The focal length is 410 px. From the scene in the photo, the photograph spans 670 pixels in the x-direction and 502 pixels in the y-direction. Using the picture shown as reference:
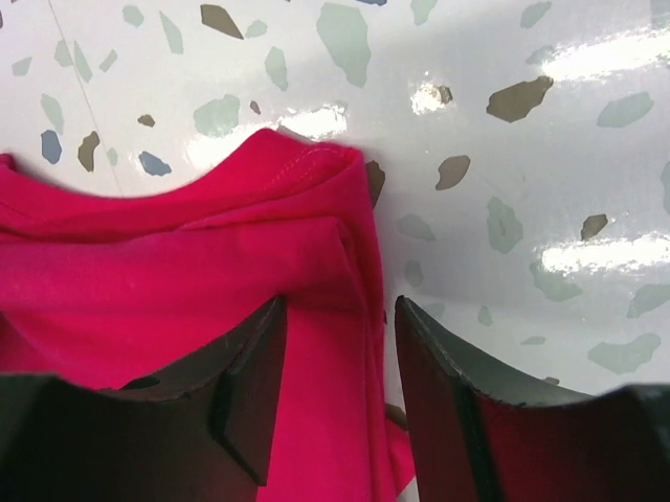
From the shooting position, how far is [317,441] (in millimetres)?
167

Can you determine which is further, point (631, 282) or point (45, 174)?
point (45, 174)

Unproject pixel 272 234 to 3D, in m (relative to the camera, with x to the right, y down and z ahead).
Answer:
(-0.024, -0.008, 0.141)

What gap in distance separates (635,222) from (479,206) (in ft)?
0.156

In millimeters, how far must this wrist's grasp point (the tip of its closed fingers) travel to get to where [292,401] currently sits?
47

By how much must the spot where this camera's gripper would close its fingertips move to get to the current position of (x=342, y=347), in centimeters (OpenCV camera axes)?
(0.1, 1.6, 0.5)

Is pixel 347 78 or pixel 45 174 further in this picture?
pixel 45 174

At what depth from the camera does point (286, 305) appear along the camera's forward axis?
0.150 metres

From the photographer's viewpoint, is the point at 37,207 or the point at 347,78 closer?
the point at 347,78

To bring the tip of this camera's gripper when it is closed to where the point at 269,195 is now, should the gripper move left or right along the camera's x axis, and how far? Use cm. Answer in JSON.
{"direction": "left", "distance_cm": 2.6}

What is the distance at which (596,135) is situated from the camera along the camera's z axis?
12.3 centimetres

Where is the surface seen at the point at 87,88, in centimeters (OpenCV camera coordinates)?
(-10.6, -7.0, 16.9)

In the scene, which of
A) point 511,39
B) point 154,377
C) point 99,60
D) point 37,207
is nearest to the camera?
point 154,377

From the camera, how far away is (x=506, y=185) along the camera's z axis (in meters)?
0.135

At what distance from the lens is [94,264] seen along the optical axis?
16.2 cm

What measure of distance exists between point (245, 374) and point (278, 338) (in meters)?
0.044

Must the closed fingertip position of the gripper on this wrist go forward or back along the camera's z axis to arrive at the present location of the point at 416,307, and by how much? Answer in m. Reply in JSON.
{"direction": "back", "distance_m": 0.019}

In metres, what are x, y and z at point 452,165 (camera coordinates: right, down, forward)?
(0.037, -0.031, 0.138)

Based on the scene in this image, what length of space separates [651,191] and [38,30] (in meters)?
0.234

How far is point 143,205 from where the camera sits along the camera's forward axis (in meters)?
0.179

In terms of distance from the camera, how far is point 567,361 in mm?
151

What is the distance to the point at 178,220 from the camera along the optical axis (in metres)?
0.172

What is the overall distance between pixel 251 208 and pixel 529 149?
95 millimetres

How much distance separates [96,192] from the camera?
0.617 ft

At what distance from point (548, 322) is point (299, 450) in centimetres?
11.0

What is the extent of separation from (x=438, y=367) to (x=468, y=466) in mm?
23

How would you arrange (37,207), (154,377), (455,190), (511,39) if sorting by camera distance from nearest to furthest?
(154,377), (511,39), (455,190), (37,207)
